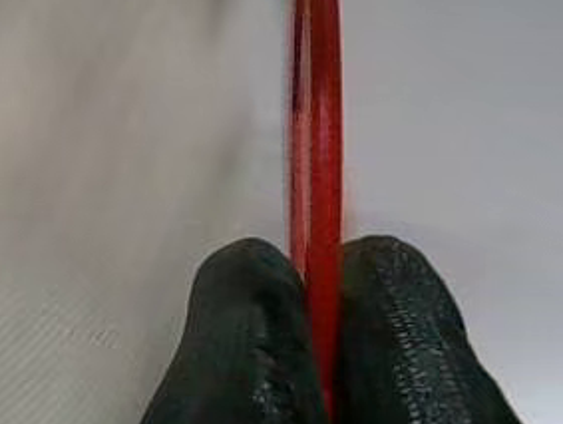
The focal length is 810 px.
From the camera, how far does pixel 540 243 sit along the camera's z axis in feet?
1.10

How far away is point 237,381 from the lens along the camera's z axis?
0.207 ft

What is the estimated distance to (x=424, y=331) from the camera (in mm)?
71

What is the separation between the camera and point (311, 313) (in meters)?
0.08

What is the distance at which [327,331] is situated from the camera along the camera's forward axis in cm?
7.5

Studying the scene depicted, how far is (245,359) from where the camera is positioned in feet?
0.21

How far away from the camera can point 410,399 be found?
0.213 feet

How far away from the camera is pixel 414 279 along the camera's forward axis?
7.9cm

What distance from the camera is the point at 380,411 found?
0.214 ft
